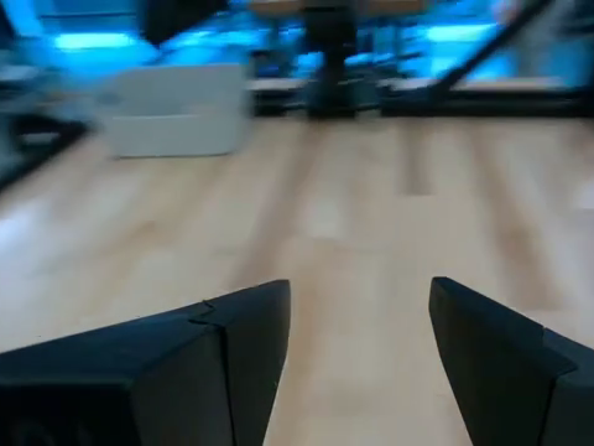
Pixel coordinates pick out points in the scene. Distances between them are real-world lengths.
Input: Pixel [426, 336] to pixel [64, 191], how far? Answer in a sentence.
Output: I get 0.436 m.
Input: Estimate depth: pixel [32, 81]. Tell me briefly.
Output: Around 3.502 m.
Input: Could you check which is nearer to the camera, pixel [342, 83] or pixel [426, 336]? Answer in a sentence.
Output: Pixel [426, 336] is in front.
